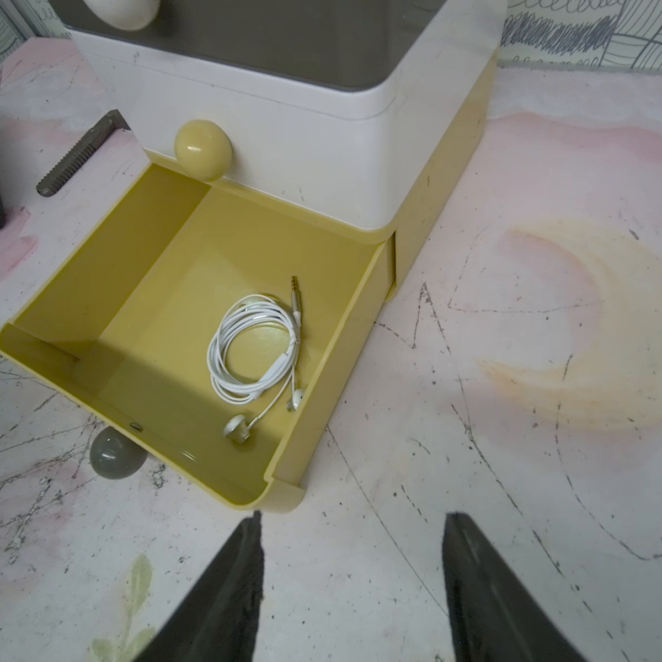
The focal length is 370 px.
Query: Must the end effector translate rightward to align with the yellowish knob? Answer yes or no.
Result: No
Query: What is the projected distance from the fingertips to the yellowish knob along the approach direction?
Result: It's 144 millimetres.
